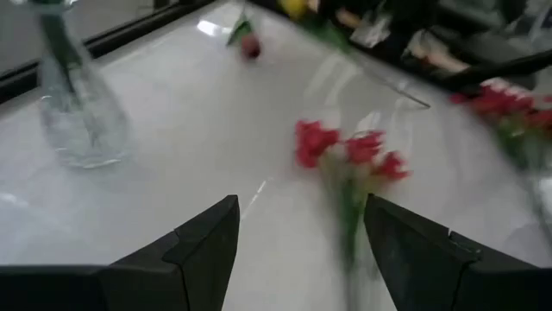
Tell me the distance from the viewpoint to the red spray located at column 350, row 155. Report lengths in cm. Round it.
33
